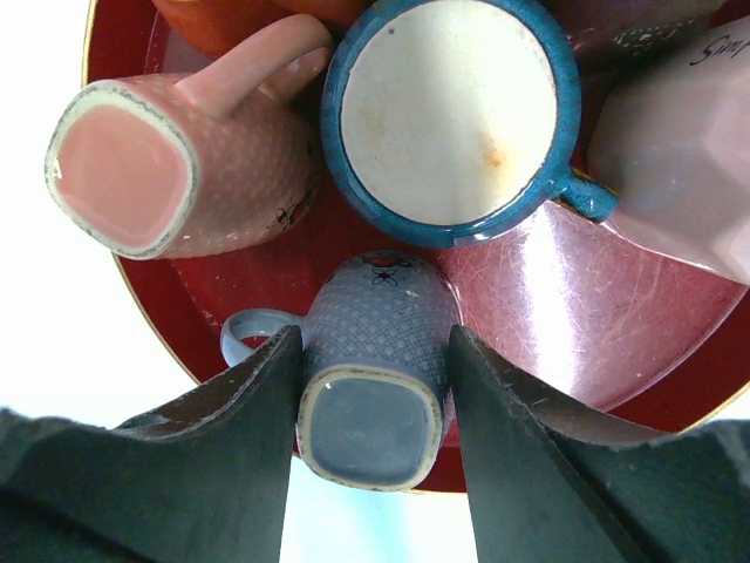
To carry the adjacent blue patterned cup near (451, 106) over to the glossy orange ceramic mug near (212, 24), should the arm head toward the right side of the frame? Format: JSON

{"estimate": "no"}

Suppose the robot is aiming for the glossy orange ceramic mug but is positioned above the adjacent blue patterned cup by mistake. To fix this, should it move right or left? Format: JSON

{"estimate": "left"}

